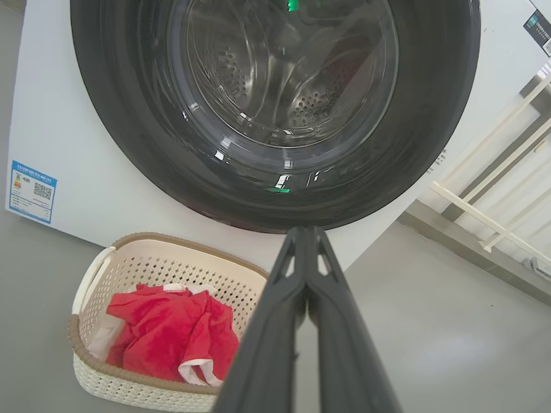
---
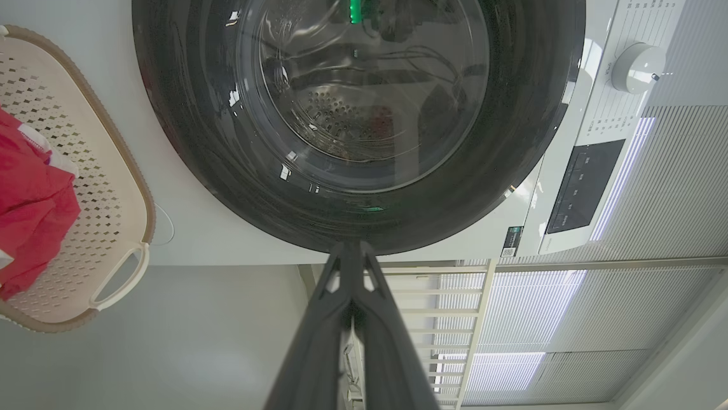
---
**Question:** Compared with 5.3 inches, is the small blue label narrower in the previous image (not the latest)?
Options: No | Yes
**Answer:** Yes

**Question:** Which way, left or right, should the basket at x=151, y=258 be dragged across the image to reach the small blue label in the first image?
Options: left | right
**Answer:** left

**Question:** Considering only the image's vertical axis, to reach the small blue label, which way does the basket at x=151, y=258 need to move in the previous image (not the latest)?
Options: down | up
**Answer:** up

